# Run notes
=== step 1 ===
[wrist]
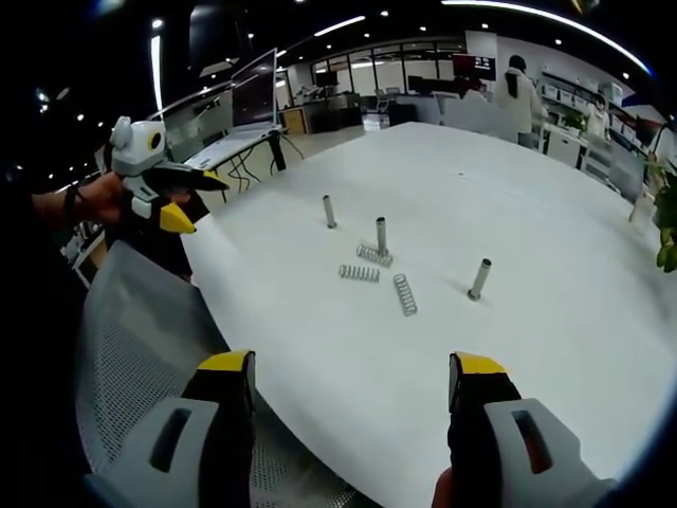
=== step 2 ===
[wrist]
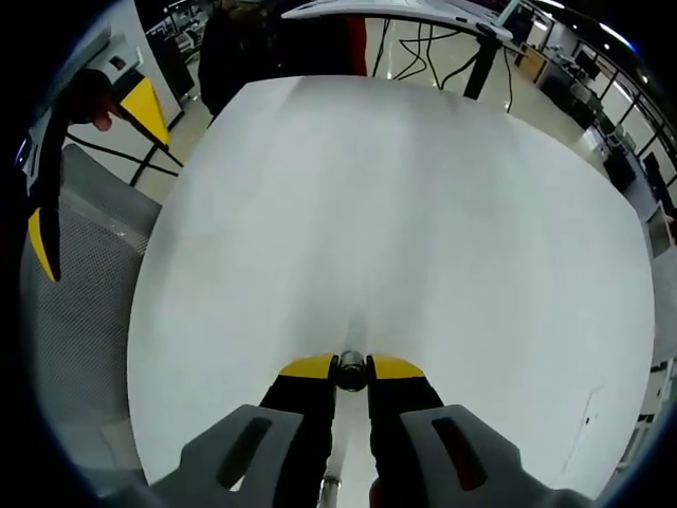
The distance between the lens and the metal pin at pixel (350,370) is 9.8 cm.
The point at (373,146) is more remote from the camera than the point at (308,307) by 5.1 cm.
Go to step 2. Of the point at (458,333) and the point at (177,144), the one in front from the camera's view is the point at (458,333).
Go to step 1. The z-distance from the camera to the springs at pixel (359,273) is 29.5 cm.
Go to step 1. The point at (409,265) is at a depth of 29.3 cm.
